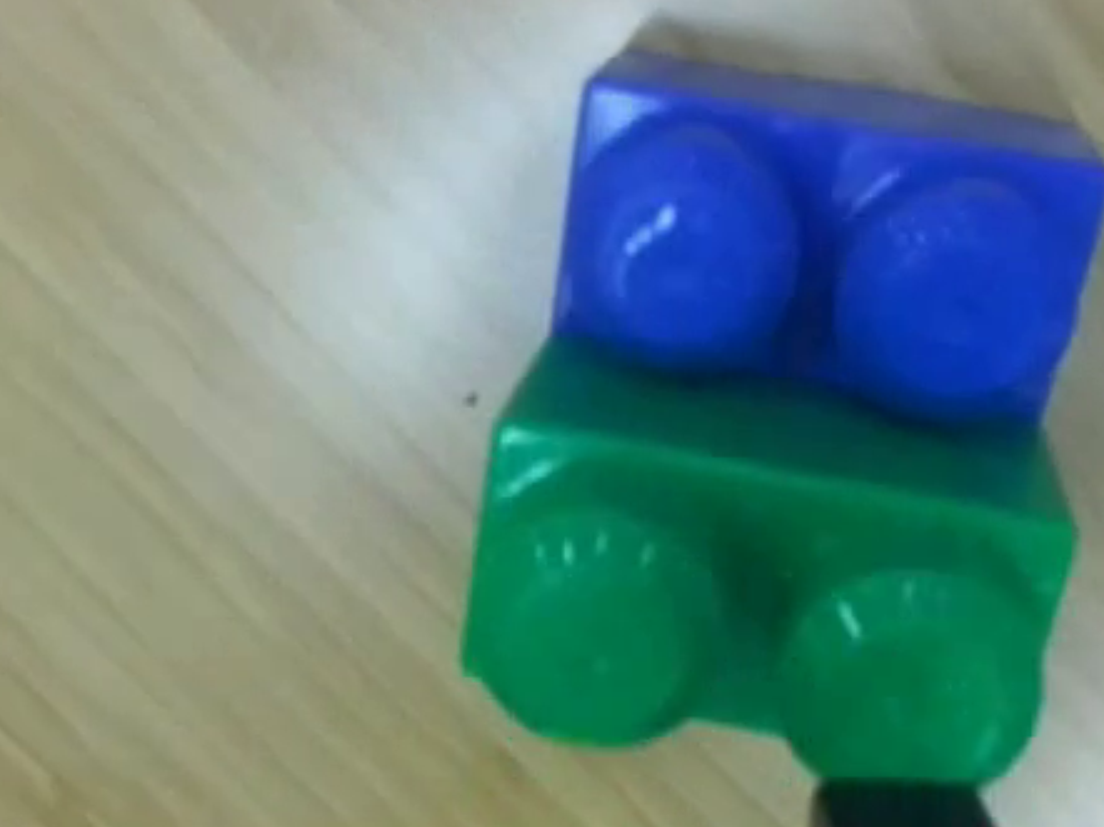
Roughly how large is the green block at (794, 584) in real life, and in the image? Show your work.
Physical size ≈ 6.0 cm
Opposite edges: (480, 526), (1047, 632)
Size in pixels = √((1047 − 480)² + (632 − 526)²) = 577 px
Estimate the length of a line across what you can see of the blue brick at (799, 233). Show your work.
Physical size ≈ 5.9 cm
Opposite edges: (571, 190), (1083, 288)
Size in pixels = √((1083 − 571)² + (288 − 190)²) = 521 px
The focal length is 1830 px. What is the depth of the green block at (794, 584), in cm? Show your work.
Distance = focal length × physical size ÷ size in pixels = 1830 × 6.0 ÷ 577 = 19.0 cm
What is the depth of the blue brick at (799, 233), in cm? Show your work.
Distance = focal length × physical size ÷ size in pixels = 1830 × 5.9 ÷ 521 = 20.7 cm
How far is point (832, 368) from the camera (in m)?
0.215
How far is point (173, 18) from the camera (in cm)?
25.5
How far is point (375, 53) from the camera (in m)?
0.253
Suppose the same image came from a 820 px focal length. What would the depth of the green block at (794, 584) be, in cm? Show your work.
Distance = focal length × physical size ÷ size in pixels = 820 × 6.0 ÷ 577 = 8.5 cm
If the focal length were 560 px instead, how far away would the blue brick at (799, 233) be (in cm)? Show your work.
Distance = focal length × physical size ÷ size in pixels = 560 × 5.9 ÷ 521 = 6.3 cm
